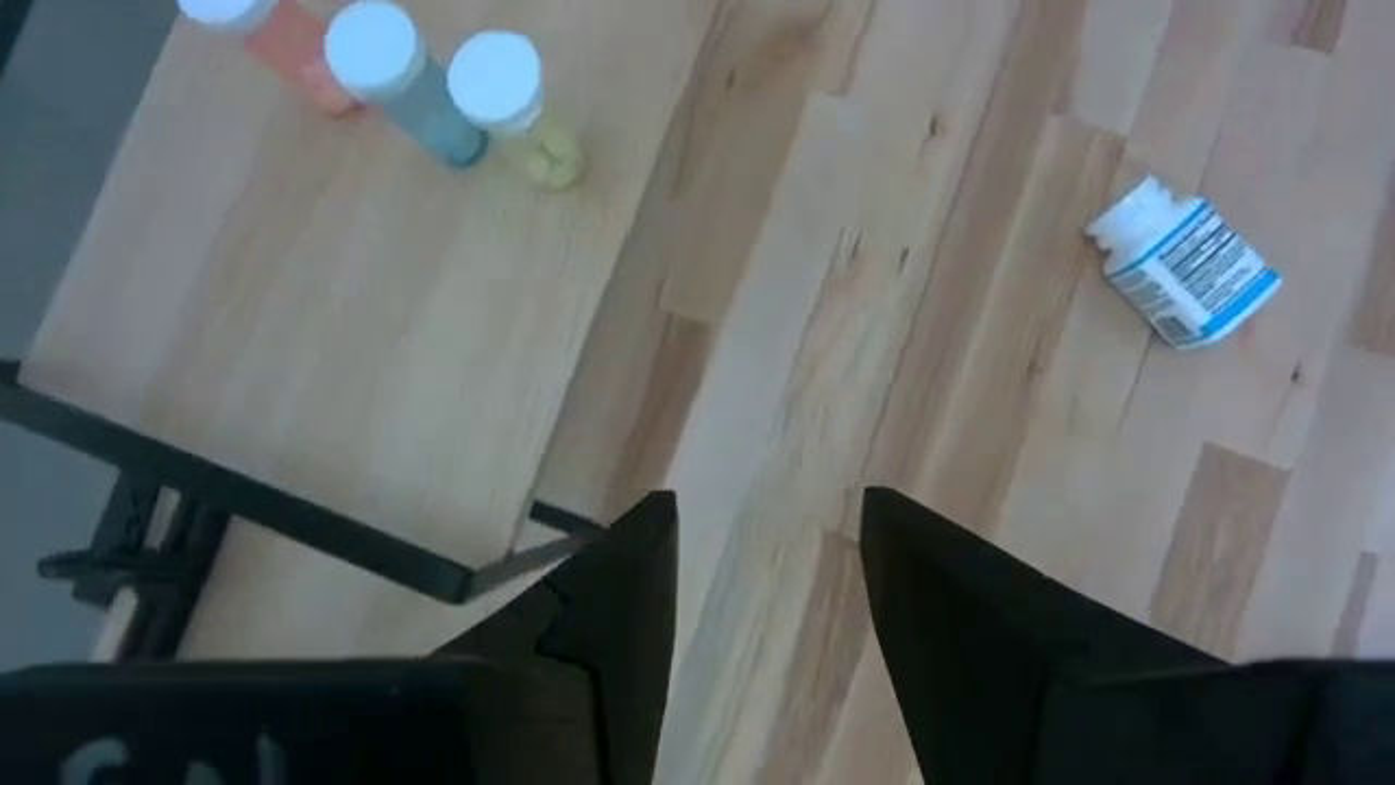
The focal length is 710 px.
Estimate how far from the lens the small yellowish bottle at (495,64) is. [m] 0.192 meters.
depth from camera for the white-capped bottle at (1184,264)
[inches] Maybe 13.5 inches.
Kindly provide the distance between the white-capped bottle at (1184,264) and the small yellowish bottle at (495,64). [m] Around 0.331 meters.
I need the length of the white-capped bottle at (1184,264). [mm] It's about 83 millimeters long.
